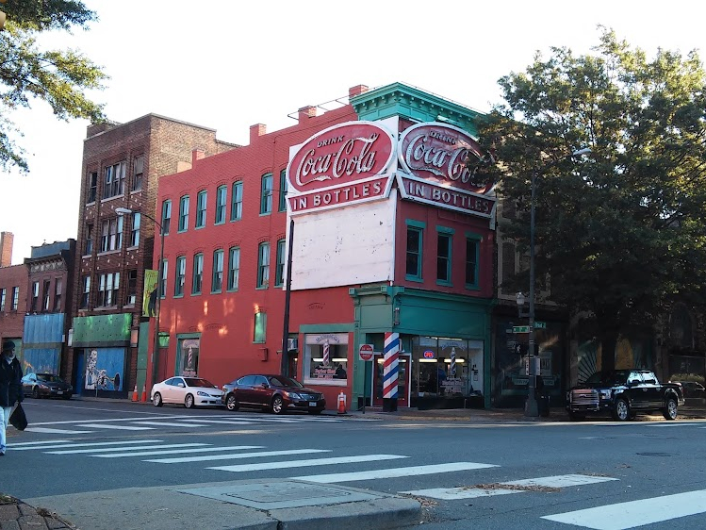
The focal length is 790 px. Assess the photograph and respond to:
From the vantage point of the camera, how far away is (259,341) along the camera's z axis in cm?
3663

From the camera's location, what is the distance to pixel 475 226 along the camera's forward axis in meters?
33.7

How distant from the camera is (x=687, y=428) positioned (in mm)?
20411

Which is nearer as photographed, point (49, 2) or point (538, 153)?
point (49, 2)

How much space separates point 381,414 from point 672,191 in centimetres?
1313

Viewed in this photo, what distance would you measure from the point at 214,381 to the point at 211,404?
6.34 meters

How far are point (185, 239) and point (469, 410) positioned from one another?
19.4m

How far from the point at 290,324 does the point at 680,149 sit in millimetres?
17307

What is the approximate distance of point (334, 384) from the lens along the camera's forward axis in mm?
32366

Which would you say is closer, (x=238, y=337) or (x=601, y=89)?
(x=601, y=89)

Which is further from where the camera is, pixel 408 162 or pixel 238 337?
pixel 238 337

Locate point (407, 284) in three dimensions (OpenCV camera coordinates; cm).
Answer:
(213, 75, 3085)

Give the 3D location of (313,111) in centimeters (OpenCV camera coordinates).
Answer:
(-178, -691, 3591)

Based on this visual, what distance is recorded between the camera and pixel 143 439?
52.6 ft

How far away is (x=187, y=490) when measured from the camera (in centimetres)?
766

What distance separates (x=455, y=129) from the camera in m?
32.4

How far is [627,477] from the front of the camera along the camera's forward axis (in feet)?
32.6

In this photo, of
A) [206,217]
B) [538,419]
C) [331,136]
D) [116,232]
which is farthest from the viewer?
[116,232]

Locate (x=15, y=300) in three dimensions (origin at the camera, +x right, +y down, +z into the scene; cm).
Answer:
(-2404, 252, 5757)

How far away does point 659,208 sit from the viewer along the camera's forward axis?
28.8 meters

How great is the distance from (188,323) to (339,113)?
47.7 feet

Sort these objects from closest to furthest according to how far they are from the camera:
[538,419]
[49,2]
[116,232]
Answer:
[49,2] → [538,419] → [116,232]

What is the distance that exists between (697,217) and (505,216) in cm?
863
